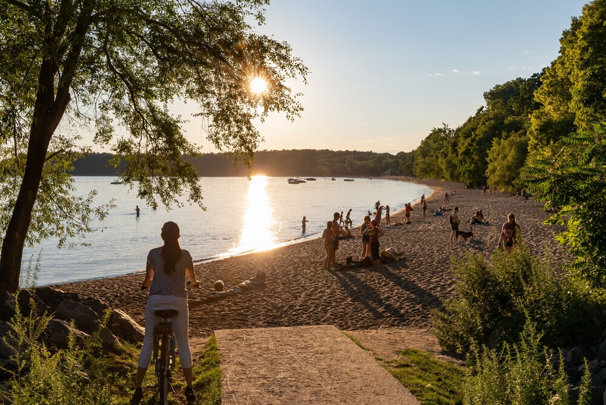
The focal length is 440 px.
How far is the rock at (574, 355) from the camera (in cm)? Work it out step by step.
Edge pixels: (565, 356), (584, 356)
Real size ≈ 26.1 cm
Apparent size = 584 - 565 = 19 px
Distance = focal length * real size / apparent size = 440 * 26.1 / 19 = 604.4 cm
